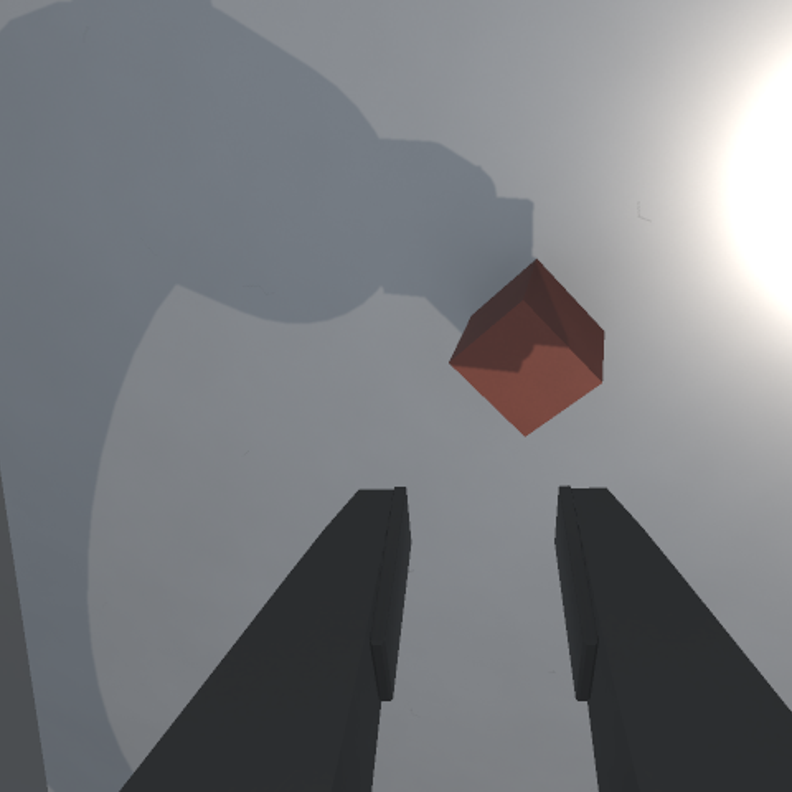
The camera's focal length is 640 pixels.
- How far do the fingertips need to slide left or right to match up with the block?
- 13 millimeters to the right
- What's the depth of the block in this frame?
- Around 168 millimeters
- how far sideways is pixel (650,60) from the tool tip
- 41 millimeters to the right
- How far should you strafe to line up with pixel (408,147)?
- 21 millimeters to the left
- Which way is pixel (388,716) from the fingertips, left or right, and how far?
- 45 millimeters to the left
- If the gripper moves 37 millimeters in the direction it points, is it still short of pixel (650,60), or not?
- Yes
